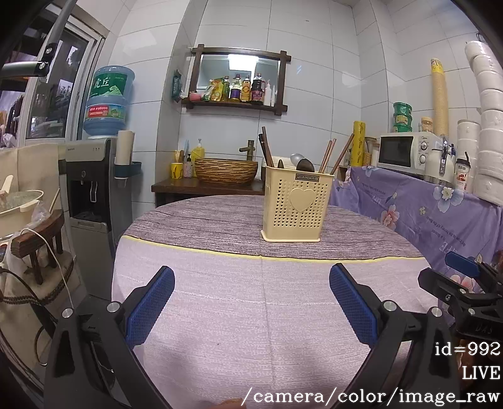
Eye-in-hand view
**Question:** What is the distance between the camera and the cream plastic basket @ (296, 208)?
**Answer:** 15.6 inches.

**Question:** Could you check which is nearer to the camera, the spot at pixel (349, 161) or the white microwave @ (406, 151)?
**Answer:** The white microwave @ (406, 151).

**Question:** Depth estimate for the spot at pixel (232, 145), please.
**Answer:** 54.5 inches.

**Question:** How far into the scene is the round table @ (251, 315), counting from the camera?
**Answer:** 8.1 inches.

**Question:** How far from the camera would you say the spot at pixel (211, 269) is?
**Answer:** 11.5 inches.

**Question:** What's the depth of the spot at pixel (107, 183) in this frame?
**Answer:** 28.9 inches.

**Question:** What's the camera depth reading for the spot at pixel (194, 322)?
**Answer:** 7.2 inches.

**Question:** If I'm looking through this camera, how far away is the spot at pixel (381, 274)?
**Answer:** 11.4 inches.

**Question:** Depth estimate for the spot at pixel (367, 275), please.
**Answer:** 11.5 inches.

